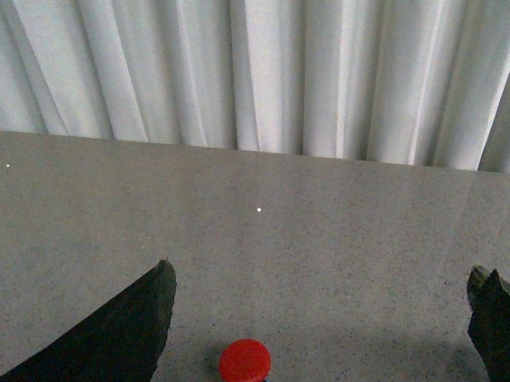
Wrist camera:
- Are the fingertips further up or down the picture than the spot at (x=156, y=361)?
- up
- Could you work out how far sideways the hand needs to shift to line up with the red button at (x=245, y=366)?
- left by 3.8 cm
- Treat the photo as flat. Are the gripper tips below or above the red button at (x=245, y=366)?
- above
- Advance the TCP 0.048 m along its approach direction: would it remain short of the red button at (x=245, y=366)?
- yes
